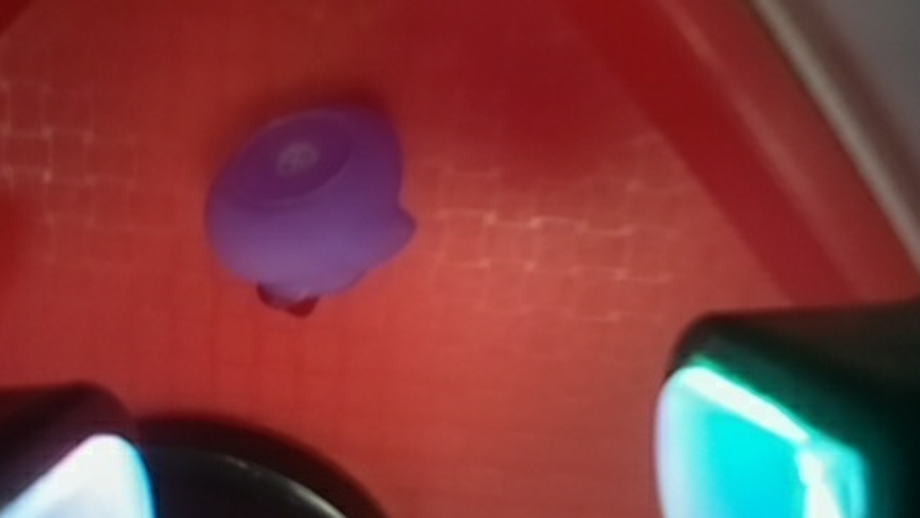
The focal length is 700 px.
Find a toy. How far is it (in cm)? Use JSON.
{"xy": [308, 198], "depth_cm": 10.1}
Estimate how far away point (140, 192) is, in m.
0.116
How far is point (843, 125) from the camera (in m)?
0.109
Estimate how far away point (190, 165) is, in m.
0.115
